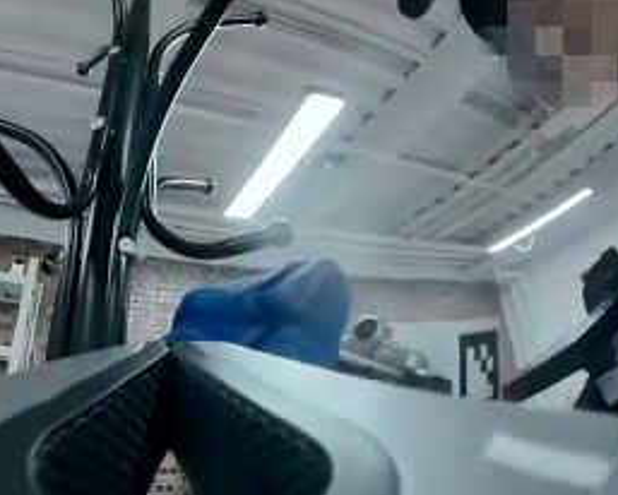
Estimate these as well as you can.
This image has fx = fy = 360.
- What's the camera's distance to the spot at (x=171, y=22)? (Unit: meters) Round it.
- 1.3 m
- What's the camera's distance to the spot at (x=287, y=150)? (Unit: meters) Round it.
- 1.8 m
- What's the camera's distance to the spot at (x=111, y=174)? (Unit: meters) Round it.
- 0.2 m
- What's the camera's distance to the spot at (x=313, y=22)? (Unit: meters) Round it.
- 1.8 m
